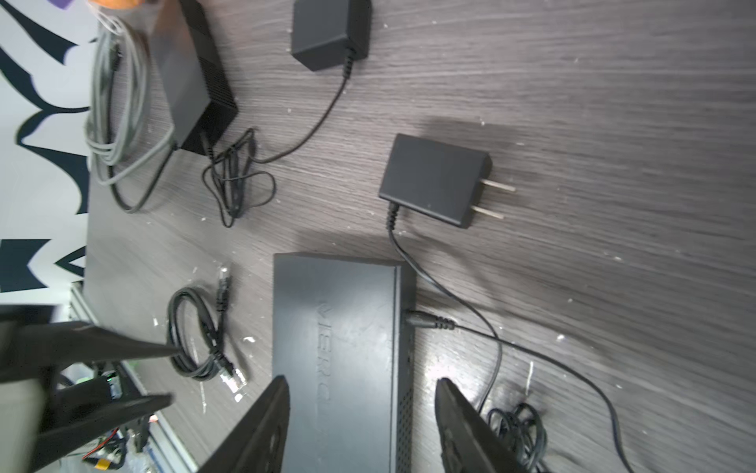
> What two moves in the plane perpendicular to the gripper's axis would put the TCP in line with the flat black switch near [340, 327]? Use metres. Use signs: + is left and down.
0.012, 0.033
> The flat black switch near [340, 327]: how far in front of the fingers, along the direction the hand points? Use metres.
0.063
